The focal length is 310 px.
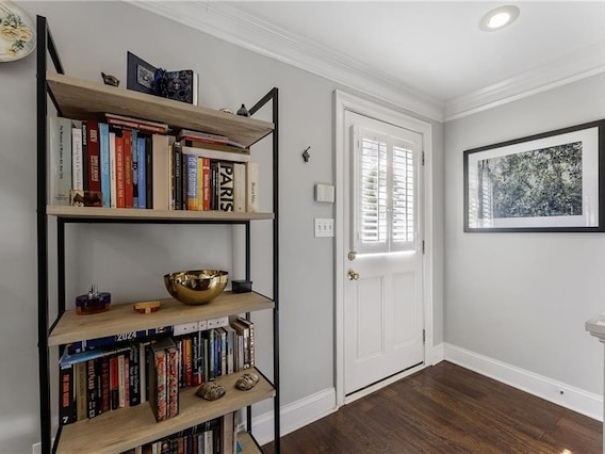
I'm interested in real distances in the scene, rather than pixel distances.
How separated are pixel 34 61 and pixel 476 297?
10.2 feet

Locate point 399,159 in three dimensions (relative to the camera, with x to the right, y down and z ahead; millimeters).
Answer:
(784, -544, 2452)

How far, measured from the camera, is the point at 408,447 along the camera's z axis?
1692mm

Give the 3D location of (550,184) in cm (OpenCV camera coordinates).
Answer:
(175, -30, 212)

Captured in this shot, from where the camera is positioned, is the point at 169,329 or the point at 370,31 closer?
the point at 169,329

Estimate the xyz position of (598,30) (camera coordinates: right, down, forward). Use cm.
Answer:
(170, -113, 173)

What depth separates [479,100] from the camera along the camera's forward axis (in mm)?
2517

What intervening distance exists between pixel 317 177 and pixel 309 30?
2.74 ft

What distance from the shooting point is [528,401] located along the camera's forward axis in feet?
6.90

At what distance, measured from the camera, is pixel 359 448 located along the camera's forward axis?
66.7 inches

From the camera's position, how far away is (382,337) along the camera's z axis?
2.35 m

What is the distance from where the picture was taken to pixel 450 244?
2786 millimetres

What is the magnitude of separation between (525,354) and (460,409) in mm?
720

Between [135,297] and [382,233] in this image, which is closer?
[135,297]

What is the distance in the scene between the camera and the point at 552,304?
2.13 m

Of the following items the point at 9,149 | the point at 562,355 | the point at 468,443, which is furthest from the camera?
the point at 562,355

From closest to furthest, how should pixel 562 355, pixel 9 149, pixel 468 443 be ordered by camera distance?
1. pixel 9 149
2. pixel 468 443
3. pixel 562 355

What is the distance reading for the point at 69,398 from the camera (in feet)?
3.57

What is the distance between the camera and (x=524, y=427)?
1822 mm

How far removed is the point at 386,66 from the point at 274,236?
157cm

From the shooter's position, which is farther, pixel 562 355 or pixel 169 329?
pixel 562 355

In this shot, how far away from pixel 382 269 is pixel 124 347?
5.74ft

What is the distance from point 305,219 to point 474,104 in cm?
186
